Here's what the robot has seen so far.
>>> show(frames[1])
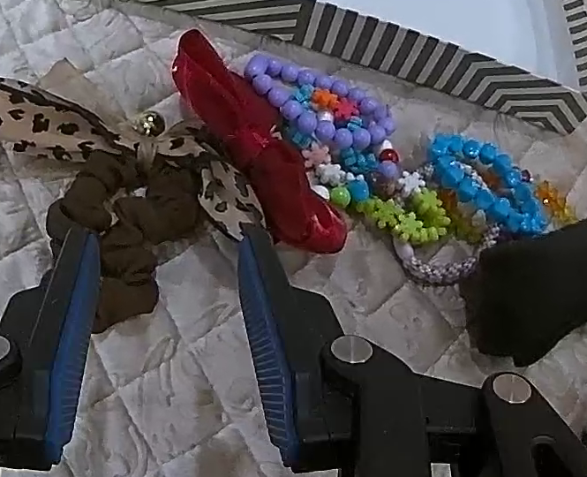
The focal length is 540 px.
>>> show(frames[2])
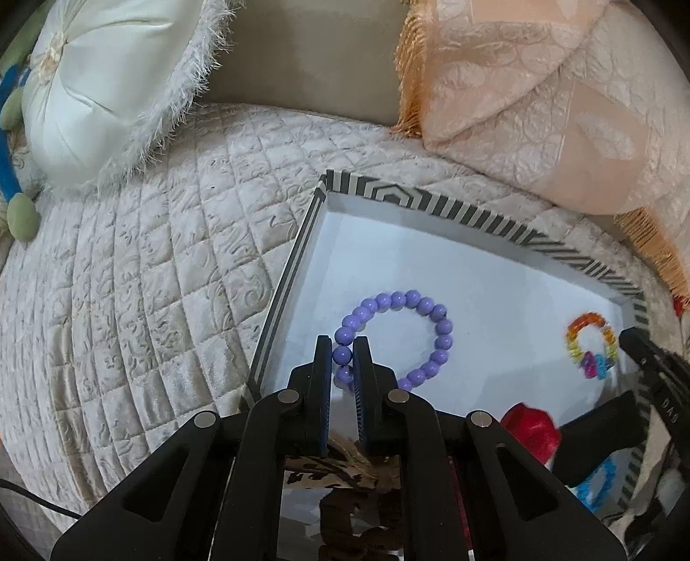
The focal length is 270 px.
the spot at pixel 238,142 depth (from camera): 0.224 meters.
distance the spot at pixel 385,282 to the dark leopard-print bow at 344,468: 0.107 meters.
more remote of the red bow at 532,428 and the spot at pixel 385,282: The spot at pixel 385,282.
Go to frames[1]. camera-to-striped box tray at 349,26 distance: 0.259 meters.
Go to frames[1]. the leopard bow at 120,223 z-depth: 0.199 meters.
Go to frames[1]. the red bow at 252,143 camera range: 0.196 meters.
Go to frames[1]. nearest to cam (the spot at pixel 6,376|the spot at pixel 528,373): The spot at pixel 6,376.
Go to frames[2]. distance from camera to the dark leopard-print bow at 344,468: 0.098 meters.
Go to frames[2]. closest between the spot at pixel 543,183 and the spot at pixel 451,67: The spot at pixel 451,67.
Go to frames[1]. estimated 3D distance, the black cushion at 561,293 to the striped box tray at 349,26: 0.163 meters.
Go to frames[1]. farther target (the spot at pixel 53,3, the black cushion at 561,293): The spot at pixel 53,3.
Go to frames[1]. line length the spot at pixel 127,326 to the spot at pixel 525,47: 0.294 meters.
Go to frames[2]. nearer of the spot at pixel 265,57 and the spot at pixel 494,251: The spot at pixel 494,251.
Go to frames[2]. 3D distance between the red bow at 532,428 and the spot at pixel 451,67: 0.248 meters.
